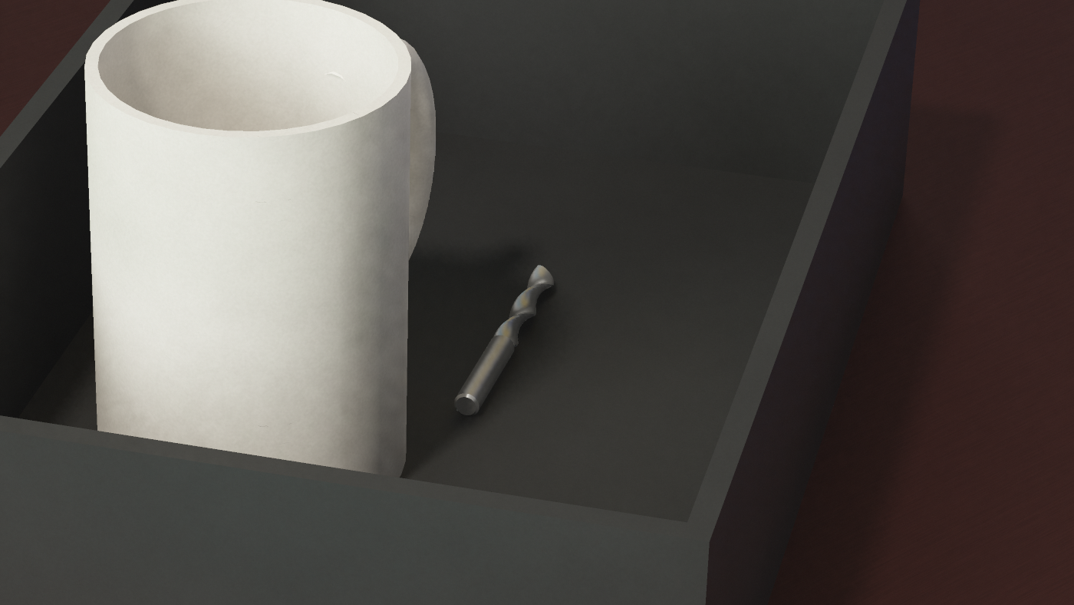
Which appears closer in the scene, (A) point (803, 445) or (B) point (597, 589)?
(B) point (597, 589)

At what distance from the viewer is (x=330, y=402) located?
2.840 feet

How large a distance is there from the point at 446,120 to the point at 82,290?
5.73 inches

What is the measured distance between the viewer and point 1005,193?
104.5cm

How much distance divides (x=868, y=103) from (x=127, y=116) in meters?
0.198

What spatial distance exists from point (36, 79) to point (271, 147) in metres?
0.279

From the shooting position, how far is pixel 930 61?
1117mm

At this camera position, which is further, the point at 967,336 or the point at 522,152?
the point at 522,152

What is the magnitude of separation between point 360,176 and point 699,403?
0.444 ft

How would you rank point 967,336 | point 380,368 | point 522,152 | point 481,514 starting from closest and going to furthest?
point 481,514, point 380,368, point 967,336, point 522,152

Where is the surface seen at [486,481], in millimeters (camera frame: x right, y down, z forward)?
(-12, 44, 901)

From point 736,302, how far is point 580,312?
0.042 metres

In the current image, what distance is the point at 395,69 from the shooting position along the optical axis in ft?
2.840

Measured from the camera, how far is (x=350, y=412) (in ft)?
2.858

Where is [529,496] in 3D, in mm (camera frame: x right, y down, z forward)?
(-2, 47, 896)

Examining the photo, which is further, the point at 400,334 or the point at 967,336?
the point at 967,336

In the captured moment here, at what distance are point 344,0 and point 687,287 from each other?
139mm

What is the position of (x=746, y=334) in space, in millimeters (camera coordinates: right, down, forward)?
(55, 8, 966)

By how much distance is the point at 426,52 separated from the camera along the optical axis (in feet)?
3.442

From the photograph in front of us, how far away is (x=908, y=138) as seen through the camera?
1.072m

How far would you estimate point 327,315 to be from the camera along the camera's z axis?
853mm

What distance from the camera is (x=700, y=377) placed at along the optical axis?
3.106 feet

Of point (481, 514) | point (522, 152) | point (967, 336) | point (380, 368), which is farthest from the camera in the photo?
point (522, 152)
